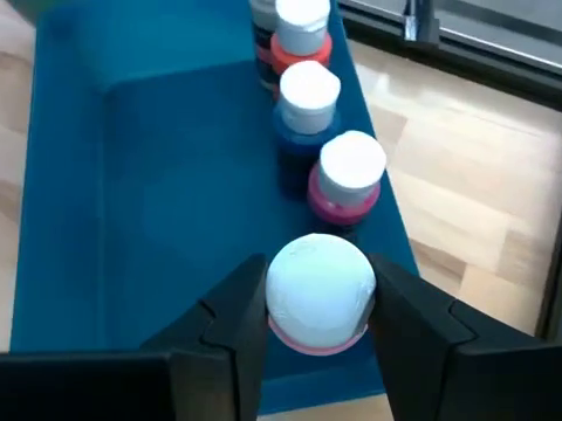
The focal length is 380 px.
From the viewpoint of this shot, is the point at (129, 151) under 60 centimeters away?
Yes
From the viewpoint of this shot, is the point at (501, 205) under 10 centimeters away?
No
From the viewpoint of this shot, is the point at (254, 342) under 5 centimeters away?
No
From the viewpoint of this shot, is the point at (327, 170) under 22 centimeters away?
Yes
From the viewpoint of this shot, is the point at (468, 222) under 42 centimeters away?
Yes
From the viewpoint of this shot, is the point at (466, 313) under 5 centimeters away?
No
